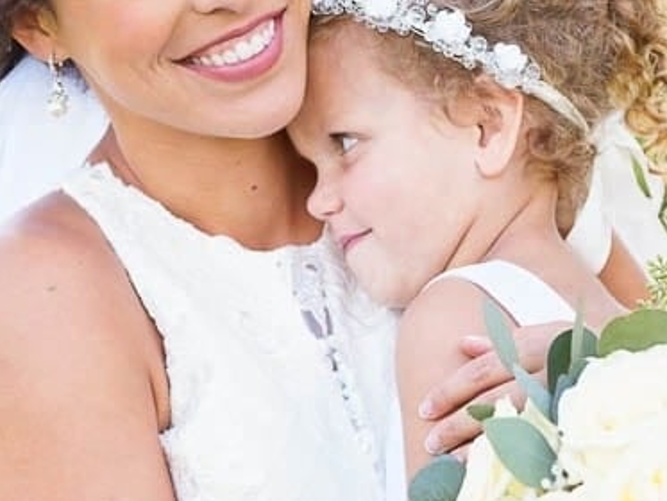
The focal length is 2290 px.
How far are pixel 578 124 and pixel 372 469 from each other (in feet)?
1.80

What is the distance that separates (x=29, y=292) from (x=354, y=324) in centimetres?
53

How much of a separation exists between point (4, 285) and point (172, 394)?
275 millimetres

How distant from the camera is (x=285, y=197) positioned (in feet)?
10.9

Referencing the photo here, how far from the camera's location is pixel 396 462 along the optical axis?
2936mm

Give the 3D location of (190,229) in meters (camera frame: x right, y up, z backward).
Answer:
(-0.20, 0.03, -3.21)

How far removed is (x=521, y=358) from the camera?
2668 mm

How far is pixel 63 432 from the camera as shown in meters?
2.86

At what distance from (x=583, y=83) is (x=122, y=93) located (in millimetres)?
629

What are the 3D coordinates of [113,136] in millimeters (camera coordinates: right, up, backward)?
(-318, 164, -3324)

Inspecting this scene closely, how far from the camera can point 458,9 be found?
121 inches

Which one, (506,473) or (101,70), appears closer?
(506,473)

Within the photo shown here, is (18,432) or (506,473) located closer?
(506,473)

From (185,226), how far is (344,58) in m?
0.33

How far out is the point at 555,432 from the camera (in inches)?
93.4

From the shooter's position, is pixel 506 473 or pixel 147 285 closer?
pixel 506 473

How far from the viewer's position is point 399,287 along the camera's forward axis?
9.98 feet

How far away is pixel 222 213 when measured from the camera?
3.27 m

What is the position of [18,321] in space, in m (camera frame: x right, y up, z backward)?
(-0.40, -0.09, -2.91)

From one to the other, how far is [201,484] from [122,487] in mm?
154

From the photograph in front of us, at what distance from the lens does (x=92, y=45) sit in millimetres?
3046
